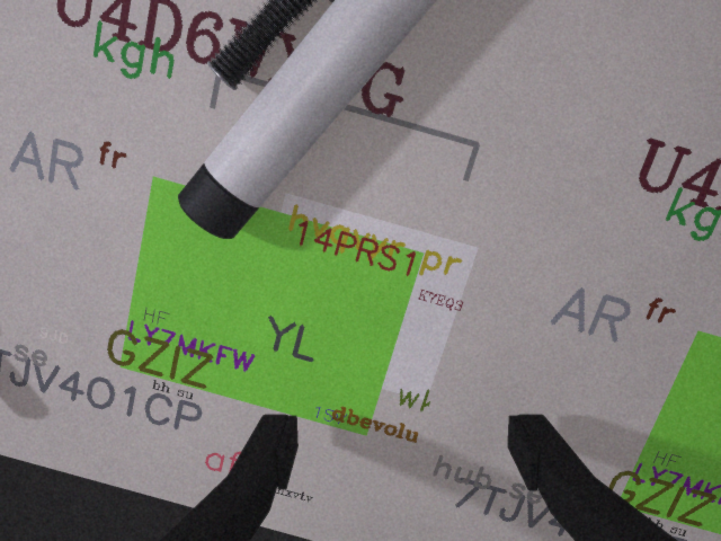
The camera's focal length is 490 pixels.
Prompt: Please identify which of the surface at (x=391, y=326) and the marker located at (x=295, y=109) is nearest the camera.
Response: marker located at (x=295, y=109)

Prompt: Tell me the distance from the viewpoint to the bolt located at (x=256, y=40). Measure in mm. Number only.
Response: 125

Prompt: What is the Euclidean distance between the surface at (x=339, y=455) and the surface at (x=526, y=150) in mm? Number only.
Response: 113

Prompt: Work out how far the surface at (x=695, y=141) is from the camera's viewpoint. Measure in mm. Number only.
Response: 136

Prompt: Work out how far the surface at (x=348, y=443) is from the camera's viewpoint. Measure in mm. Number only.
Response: 162

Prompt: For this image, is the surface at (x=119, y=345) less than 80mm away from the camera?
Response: nope

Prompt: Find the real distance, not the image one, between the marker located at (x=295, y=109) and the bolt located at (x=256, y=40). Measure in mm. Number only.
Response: 22

